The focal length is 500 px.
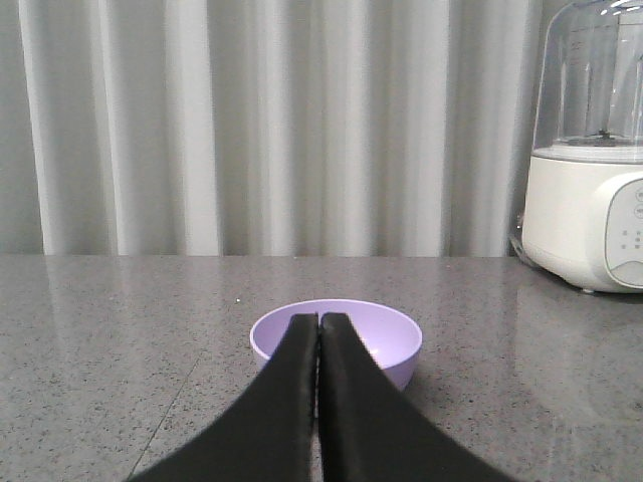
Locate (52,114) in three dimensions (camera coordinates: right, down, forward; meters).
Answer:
(-0.427, -0.173, 0.797)

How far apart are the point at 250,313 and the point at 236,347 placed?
0.087m

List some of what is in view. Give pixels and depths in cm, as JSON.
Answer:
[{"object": "white blender-like appliance", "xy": [593, 151], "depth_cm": 61.9}, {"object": "bowl", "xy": [387, 340], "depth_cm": 42.6}]

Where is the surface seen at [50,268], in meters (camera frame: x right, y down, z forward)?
(-0.410, 0.068, 0.760)

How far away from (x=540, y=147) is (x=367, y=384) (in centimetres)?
72.2

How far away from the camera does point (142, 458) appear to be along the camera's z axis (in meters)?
0.334

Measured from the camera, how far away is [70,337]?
0.517 meters

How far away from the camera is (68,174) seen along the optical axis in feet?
2.713

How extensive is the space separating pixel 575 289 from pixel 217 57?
1.980ft

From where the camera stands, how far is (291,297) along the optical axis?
62.6 cm

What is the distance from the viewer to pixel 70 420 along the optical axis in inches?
14.84

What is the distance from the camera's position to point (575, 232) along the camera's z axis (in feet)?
2.012

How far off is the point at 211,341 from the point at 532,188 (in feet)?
1.581

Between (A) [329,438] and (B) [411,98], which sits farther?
(B) [411,98]

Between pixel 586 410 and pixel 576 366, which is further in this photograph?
pixel 576 366

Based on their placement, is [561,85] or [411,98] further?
[411,98]

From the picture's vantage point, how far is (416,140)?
791 millimetres

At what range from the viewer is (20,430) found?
0.365m
